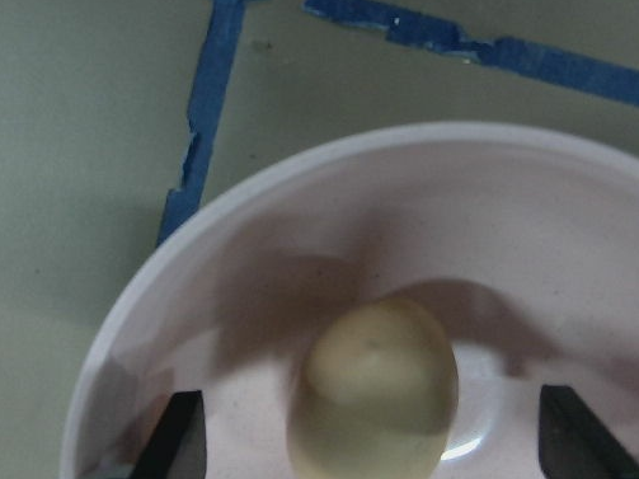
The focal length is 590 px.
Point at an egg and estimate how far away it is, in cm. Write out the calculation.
Position in the image: (374, 404)
Edge pixels: (292, 399), (456, 399)
Size in the image = 456 - 292 = 164 px
Real size ~ 4.1 cm
Distance = focal length * real size / size in the image = 590 * 4.1 / 164 = 14.8 cm
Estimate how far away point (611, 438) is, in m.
0.116
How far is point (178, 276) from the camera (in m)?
0.153
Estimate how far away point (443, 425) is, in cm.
14.3
